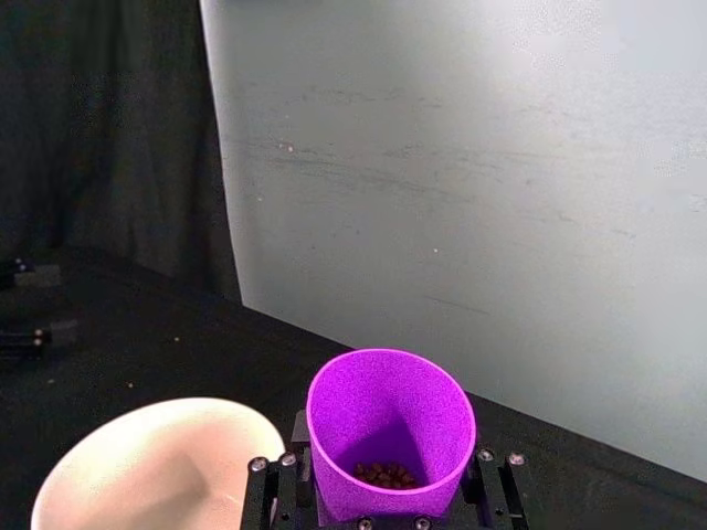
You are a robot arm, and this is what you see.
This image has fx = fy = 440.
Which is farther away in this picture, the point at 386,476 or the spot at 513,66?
The spot at 513,66
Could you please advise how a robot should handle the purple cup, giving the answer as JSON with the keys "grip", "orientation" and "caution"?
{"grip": "Hold the sides firmly but without squeezing hard enough to deform them", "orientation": "Keep the opening facing up until ready to pour", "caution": "Move smoothly and tilt slowly so the small pieces inside do not spill"}
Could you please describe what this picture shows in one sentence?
A black gripper holds a purple cup with a small amount of brown, bean-like pieces at the bottom, next to a pale bowl on a black cloth-like surface, with a grey panel and a dark curtain behind.
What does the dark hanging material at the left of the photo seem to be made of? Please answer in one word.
Fabric
